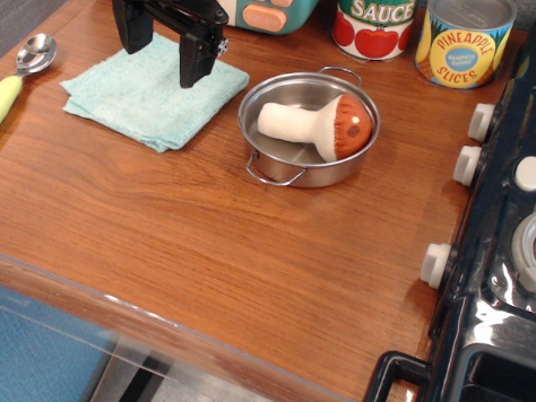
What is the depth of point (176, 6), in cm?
44.9
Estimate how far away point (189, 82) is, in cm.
48.4
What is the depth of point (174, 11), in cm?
47.2
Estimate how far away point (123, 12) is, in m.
0.483
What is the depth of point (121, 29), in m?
0.498
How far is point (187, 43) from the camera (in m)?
0.458
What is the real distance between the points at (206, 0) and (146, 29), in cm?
7.8
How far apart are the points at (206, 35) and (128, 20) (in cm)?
7.0
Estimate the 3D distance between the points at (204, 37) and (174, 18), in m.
0.029
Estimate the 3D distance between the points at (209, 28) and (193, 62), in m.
0.026
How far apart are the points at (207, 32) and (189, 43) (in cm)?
1.4
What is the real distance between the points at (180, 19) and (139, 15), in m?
0.048
